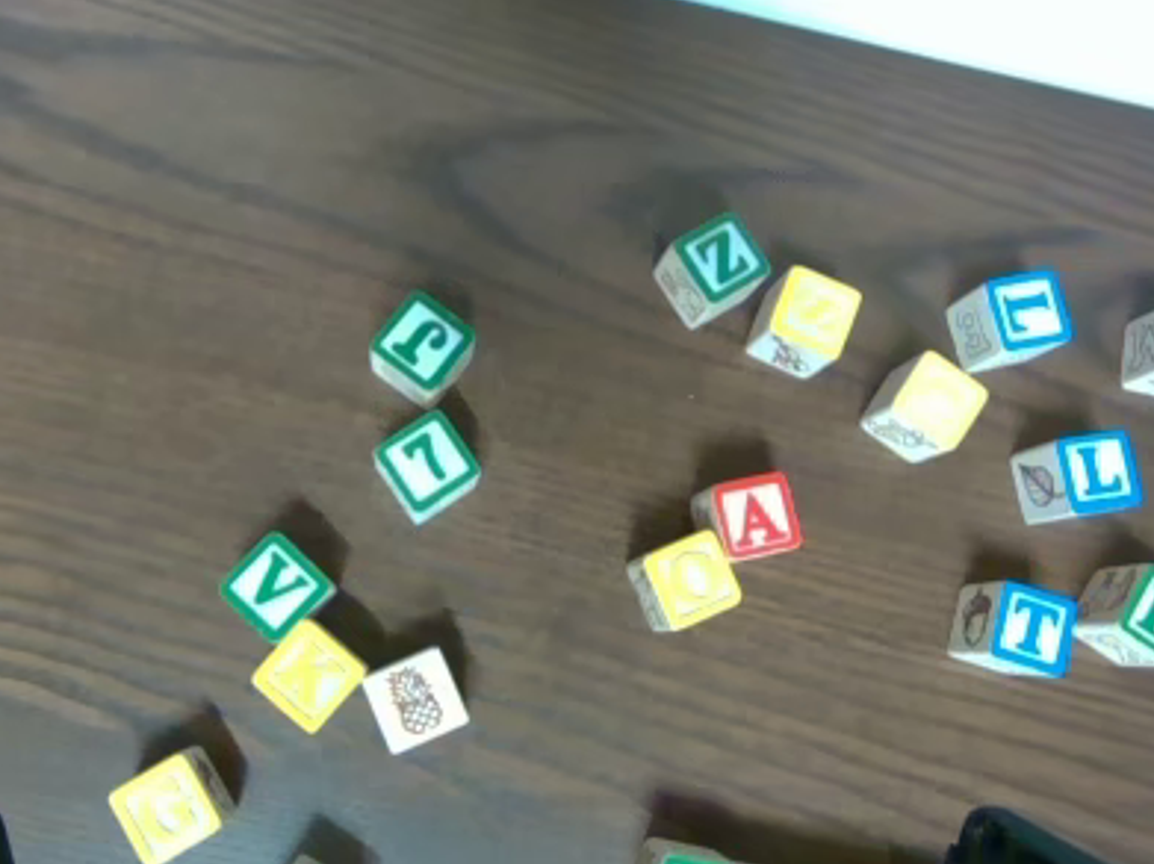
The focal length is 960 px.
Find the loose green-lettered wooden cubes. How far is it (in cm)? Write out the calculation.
Location: (426, 461)
Edges: (390, 492), (462, 440)
Span in pixels = √((462 - 390)² + (492 - 440)²) = 89 px
Physical span ≈ 3.3 cm
Distance = focal length · physical span / span in pixels = 960 · 3.3 / 89 = 35.6 cm
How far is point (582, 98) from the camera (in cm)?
41.1
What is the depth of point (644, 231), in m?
0.405
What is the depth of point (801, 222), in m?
0.410
